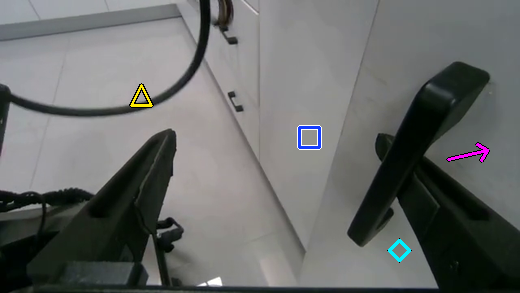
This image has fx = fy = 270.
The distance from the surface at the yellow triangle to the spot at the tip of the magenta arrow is 53.2 in.
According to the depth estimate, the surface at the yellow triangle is 50.9 in from the camera.
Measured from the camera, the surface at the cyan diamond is 10.7 in away.
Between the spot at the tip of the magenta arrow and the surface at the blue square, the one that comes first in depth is the spot at the tip of the magenta arrow.
